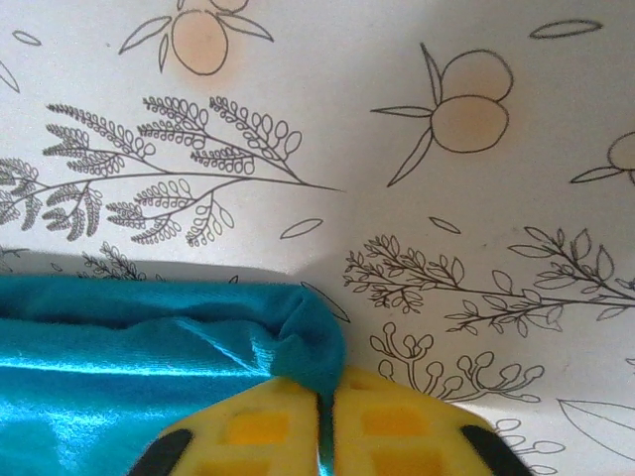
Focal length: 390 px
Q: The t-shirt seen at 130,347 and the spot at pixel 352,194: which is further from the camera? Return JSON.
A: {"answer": "t-shirt seen at 130,347"}
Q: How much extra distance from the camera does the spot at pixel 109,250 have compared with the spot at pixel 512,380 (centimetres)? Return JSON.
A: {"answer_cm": 2.6}
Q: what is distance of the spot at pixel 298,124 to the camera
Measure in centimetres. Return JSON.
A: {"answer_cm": 6.8}
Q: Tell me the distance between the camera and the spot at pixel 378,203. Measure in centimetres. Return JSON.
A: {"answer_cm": 7.0}
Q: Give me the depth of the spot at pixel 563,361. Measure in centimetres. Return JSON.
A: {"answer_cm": 7.3}
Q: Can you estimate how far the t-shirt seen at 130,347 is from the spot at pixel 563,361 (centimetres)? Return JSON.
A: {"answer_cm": 9.8}
